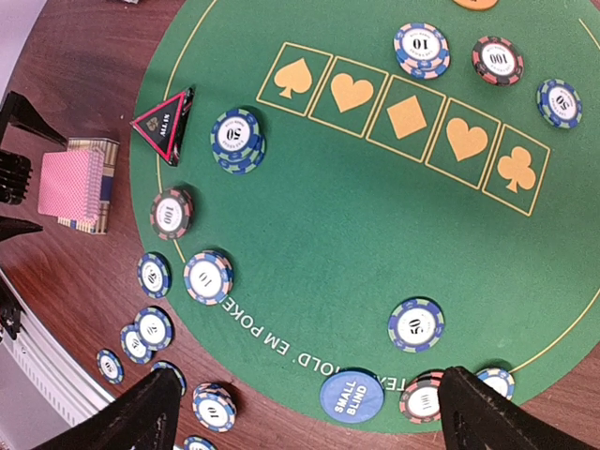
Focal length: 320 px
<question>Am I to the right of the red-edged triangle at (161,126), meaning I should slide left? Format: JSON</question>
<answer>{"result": true}</answer>
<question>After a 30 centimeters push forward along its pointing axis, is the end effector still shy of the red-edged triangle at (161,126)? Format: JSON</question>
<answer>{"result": false}</answer>
